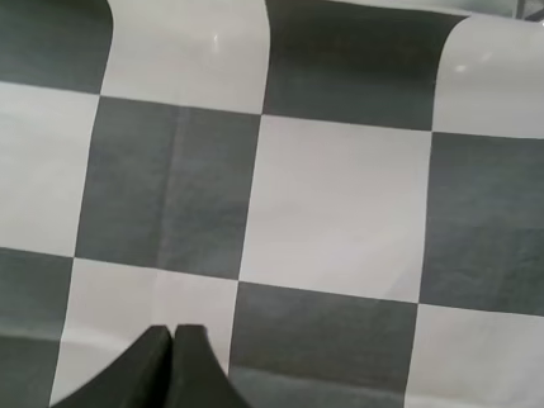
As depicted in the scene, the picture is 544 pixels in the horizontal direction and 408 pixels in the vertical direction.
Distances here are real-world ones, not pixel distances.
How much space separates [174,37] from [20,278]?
27.4 centimetres

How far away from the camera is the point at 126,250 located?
448 mm

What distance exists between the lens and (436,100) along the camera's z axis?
46.8 cm

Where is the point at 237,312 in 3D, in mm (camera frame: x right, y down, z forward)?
(-31, 98, 444)

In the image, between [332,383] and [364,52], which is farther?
[364,52]

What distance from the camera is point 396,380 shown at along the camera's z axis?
17.19 inches

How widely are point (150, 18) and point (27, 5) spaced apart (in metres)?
0.12

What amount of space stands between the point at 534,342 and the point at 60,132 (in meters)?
0.47

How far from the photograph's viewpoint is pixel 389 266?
0.44 meters

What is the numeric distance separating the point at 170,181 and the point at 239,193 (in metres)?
0.07

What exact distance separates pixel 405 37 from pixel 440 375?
0.993ft

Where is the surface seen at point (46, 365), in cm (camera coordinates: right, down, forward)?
(-20.6, 14.8, 42.9)

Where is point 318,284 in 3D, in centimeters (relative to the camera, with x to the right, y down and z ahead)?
(4.1, 7.2, 44.4)

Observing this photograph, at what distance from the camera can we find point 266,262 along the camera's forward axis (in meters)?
0.45

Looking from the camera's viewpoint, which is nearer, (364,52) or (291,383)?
(291,383)

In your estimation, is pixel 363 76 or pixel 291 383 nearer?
pixel 291 383

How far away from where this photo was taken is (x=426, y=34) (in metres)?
0.45

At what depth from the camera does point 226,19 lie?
47.9 centimetres

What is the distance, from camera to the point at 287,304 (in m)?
0.44

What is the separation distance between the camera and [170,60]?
0.47m

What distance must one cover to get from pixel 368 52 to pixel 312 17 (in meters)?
0.06
